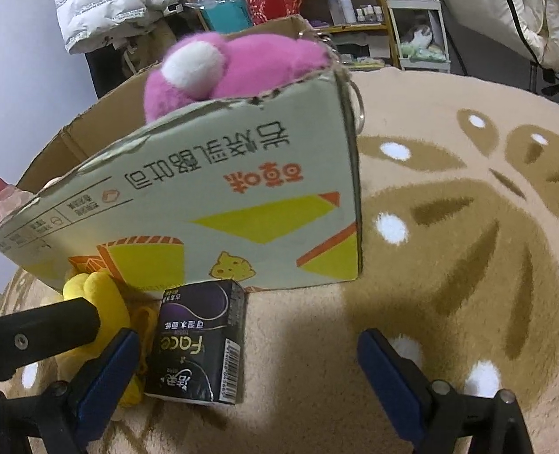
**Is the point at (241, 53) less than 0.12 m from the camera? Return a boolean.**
true

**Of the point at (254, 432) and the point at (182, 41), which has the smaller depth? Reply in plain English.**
the point at (182, 41)

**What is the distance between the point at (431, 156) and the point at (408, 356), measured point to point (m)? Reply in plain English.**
My estimate is 0.159 m.

